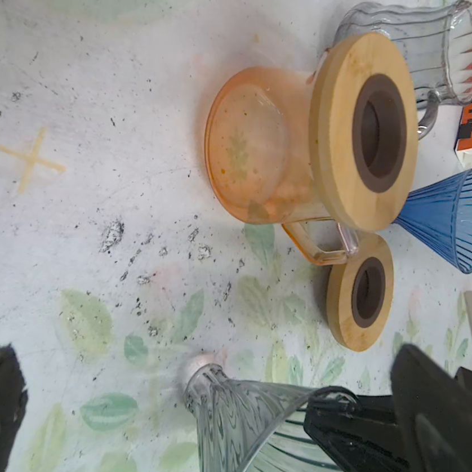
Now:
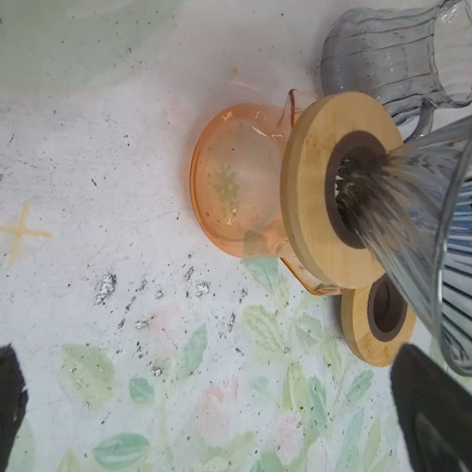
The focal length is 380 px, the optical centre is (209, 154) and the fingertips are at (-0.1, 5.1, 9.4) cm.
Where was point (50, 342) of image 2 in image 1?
[51, 284]
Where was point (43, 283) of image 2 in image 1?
[50, 220]
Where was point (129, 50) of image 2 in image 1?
out of view
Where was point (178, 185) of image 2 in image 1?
[193, 141]
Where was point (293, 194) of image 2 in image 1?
[325, 130]
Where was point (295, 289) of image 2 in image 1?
[287, 266]
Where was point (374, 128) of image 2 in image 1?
[400, 81]
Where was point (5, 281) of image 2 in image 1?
[11, 211]
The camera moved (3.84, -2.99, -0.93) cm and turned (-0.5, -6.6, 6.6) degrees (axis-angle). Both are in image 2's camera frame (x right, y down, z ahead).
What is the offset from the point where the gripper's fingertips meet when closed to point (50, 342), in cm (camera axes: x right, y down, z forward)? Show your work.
In image 1: (51, 284)
Lens distortion: small
With the camera's turn undone = (51, 284) rotated by (0.5, 6.6, -6.6) degrees = (115, 290)
Disparity in x = 115 - 50 = 65 px
Pixels from centre = 115 - 209 = -94 px
Depth = (focal length * move right - pixels from centre * move ahead) / disparity = (380 * 3.84 - (-94) * (-0.93)) / 65 = (1459.2 - 87.42) / 65 = 1371.78 / 65 = 21.1 cm
Right of the camera ~ -8.8 cm
Down from the camera ~ 9.8 cm
From the fingertips = (right, down, depth) - fingertips = (-8.8, 9.8, 21.1) - (-0.1, 5.1, 9.4) = (-8.7, 4.7, 11.7) cm
Would the fingertips close on that exact spot? no
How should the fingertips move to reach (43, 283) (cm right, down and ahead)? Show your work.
In image 1: (50, 220)
Lens distortion: small
With the camera's turn undone = (50, 220) rotated by (0.5, 6.6, -6.6) degrees = (107, 229)
Disparity in x = 107 - 43 = 64 px
Pixels from centre = 107 - 209 = -102 px
Depth = (focal length * move right - pixels from centre * move ahead) / disparity = (380 * 3.84 - (-102) * (-0.93)) / 64 = (1459.2 - 94.86) / 64 = 1364.34 / 64 = 21.3 cm
Right of the camera ~ -9.3 cm
Down from the camera ~ 6.8 cm
From the fingertips = (right, down, depth) - fingertips = (-9.3, 6.8, 21.3) - (-0.1, 5.1, 9.4) = (-9.2, 1.7, 11.9) cm
Would the fingertips close on that exact spot? no
